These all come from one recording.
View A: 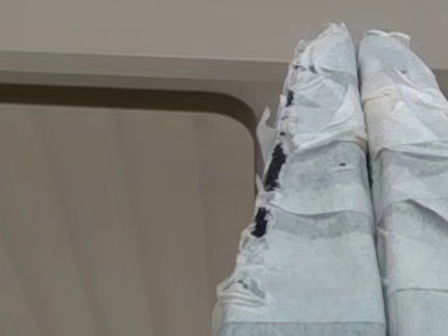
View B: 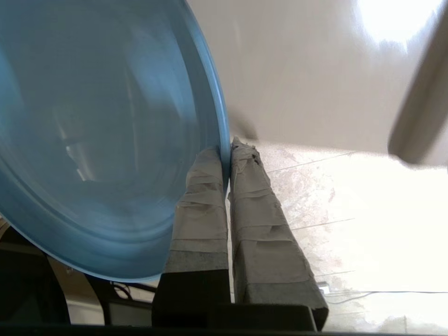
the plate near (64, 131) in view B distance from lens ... 0.199m
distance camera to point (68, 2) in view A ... 0.410m
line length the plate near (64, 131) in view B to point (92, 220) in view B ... 0.067m
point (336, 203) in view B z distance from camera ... 1.328m
